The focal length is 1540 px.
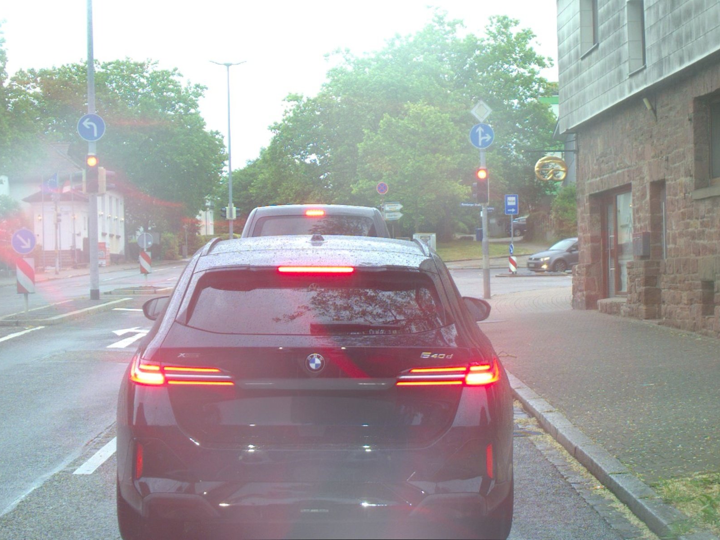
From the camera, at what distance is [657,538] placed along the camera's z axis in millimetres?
7867

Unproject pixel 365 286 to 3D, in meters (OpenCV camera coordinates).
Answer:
(0.02, 0.07, 6.61)

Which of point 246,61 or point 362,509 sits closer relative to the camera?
point 362,509

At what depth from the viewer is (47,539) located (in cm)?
679

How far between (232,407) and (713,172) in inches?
578

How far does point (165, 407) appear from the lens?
21.7 ft

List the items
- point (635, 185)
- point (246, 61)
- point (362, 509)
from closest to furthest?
point (362, 509) → point (635, 185) → point (246, 61)

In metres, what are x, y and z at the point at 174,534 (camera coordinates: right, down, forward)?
(-0.79, 1.12, 6.56)

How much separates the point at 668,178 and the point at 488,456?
16.5 m

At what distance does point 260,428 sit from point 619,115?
1988 centimetres

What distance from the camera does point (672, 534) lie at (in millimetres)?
7635

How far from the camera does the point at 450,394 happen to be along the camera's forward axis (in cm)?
665

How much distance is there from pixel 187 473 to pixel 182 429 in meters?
0.20

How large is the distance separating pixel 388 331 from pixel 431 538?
90 centimetres

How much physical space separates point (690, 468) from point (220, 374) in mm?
3955

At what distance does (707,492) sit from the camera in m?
8.51

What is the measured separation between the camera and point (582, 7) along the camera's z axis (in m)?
27.5

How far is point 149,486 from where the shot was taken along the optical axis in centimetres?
665

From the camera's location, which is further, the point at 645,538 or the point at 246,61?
the point at 246,61

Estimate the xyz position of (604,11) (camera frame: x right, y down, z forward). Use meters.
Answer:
(4.19, -4.39, 26.37)

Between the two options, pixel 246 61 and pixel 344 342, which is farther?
pixel 246 61

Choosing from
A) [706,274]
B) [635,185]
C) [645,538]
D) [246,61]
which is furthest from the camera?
[246,61]

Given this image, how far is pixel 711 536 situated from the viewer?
735cm
